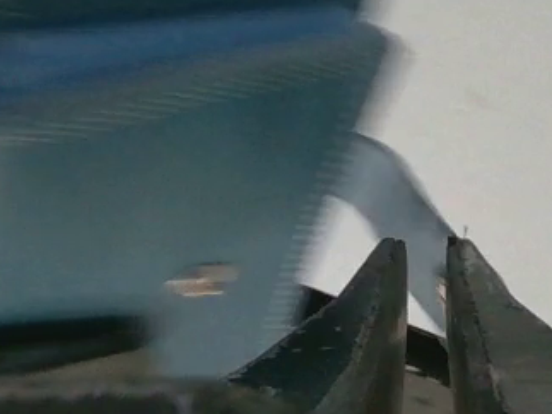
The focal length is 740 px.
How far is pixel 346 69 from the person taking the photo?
11.2 cm

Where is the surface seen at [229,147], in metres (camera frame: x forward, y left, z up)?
(0.112, 0.006, 0.009)

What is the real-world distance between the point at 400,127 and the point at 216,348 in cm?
12.2

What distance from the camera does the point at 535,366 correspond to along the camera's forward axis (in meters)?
0.081

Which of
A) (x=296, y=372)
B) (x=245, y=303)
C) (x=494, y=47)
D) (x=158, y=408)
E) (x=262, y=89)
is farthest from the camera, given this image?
(x=494, y=47)

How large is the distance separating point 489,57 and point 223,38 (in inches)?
5.56

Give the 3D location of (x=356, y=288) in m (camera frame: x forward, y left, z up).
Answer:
(0.116, -0.013, -0.013)

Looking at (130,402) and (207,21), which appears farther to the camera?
(207,21)

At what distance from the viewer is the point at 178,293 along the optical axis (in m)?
0.135

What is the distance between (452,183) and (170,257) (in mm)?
150

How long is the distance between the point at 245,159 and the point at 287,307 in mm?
49

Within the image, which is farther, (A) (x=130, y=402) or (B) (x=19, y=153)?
(B) (x=19, y=153)

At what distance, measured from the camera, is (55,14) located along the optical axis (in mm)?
100

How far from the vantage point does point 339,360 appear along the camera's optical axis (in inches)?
3.46

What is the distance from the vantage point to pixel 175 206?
11.7 cm

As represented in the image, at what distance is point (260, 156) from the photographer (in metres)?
0.117

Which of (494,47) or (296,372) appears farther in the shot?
(494,47)

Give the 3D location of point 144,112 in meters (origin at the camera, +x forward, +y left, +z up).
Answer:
(0.100, 0.016, 0.012)

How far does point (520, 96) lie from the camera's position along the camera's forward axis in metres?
0.227

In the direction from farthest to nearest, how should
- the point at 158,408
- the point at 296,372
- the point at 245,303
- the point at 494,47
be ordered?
the point at 494,47 > the point at 245,303 > the point at 296,372 > the point at 158,408

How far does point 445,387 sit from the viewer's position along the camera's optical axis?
11.66 inches

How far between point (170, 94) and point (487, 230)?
0.593 feet
